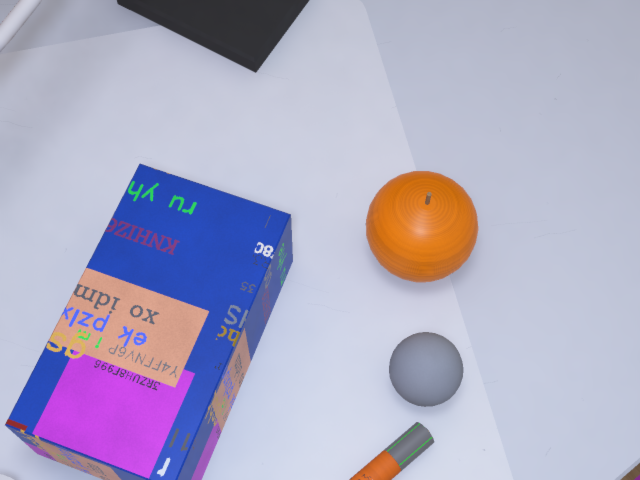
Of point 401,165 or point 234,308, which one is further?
point 401,165

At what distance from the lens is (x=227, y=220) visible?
20.18 inches

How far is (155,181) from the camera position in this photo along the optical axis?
522 millimetres

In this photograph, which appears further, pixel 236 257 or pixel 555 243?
pixel 555 243

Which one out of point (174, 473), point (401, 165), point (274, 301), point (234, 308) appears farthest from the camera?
point (401, 165)

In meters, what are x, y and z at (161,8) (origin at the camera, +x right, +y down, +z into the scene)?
(-0.103, -0.150, 0.631)

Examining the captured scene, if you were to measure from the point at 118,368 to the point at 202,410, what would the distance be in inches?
1.86

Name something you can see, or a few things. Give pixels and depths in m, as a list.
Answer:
- battery (397, 455): 0.510 m

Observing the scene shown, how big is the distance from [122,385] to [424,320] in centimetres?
17.8

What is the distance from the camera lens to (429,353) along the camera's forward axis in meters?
0.507

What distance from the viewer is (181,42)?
25.11 inches

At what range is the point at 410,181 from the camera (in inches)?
21.00

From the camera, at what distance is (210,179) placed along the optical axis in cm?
59.5

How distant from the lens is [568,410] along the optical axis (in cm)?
53.6

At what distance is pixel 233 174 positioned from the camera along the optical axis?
1.956 feet

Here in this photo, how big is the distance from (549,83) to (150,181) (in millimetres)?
270

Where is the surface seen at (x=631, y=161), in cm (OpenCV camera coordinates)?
(19.3, -4.9, 60.4)

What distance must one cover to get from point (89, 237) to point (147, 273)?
9.3 cm
